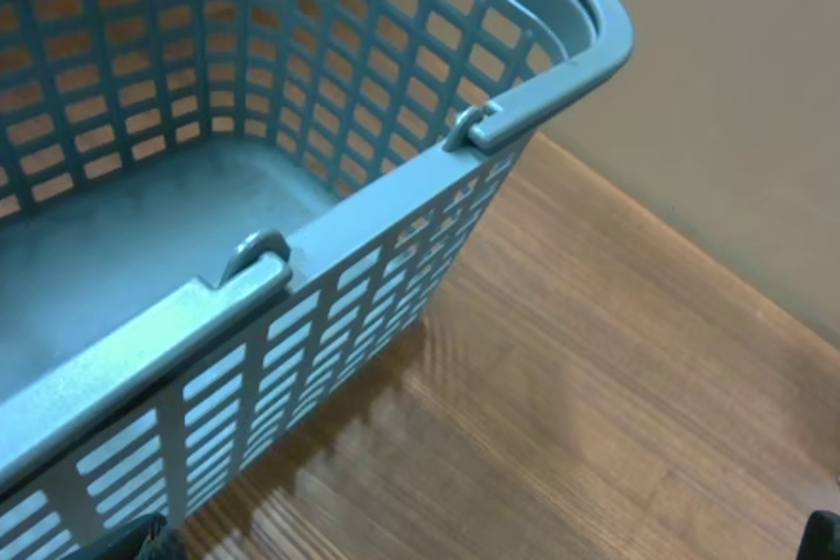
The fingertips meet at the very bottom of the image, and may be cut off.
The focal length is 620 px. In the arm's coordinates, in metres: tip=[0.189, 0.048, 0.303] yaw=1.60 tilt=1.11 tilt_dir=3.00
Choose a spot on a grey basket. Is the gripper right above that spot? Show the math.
Grey basket: pixel (153, 277)
Where the gripper would land: below the picture
Error right in the picture ≈ -0.144 m
Error up in the picture ≈ 0.247 m
Picture right, in the arm's axes = (cos(yaw), sin(yaw)) = (cos(1.60), sin(1.60)) = (-0.029, 1.000)
Picture up, in the arm's axes = (-sin(yaw), cos(yaw)) = (-1.000, -0.029)
Move = error right * picture right + error up * picture up = -0.144 * (-0.029, 1.000) + 0.247 * (-1.000, -0.029) = (-0.243, -0.151) m
New position = tip + move = (0.189, 0.048) + (-0.243, -0.151) = (-0.054, -0.103) m
Distance to move = sqrt((-0.243)^2 + (-0.151)^2) = 0.286 m
Lined up (within 0.02 m)? 0.286 >= 0.02, so no
